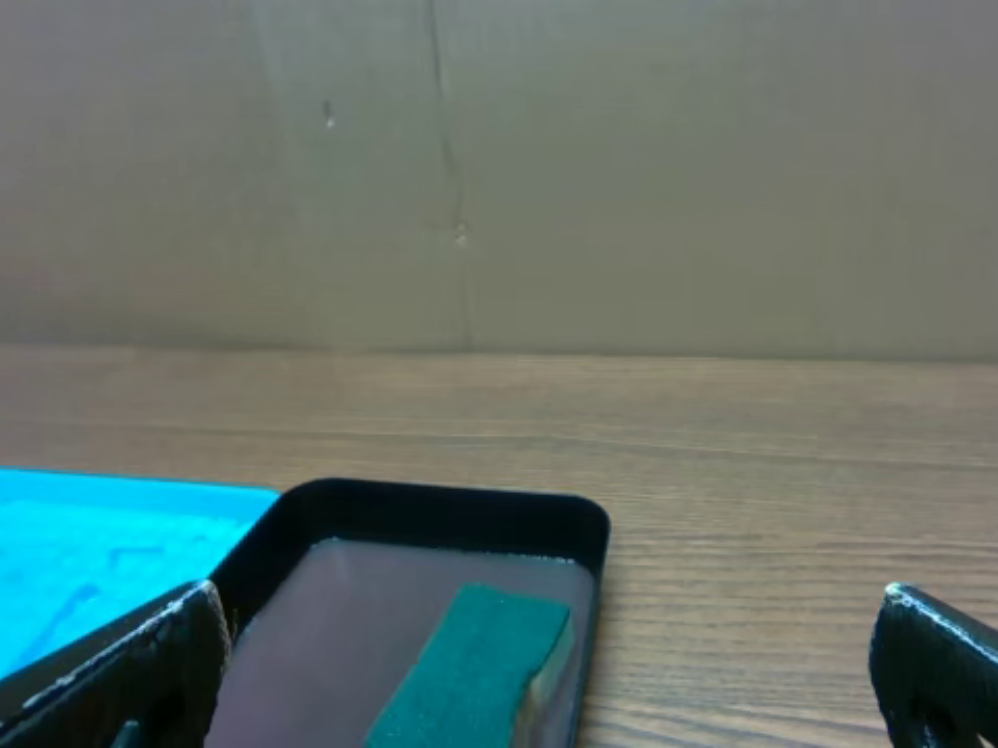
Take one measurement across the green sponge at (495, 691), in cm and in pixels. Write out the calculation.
True size ≈ 5.4 cm
Edges: (422, 652), (535, 713)
Apparent size = √((535 − 422)² + (713 − 652)²) = 128 px
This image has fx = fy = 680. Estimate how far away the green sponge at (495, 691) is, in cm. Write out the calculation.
Depth = focal length × true size ÷ apparent size = 680 × 5.4 ÷ 128 = 28.7 cm
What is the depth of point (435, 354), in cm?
66.2
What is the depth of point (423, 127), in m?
0.570
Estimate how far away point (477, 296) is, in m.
0.637
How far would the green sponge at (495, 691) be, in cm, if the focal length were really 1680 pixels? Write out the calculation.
Depth = focal length × true size ÷ apparent size = 1680 × 5.4 ÷ 128 = 70.9 cm
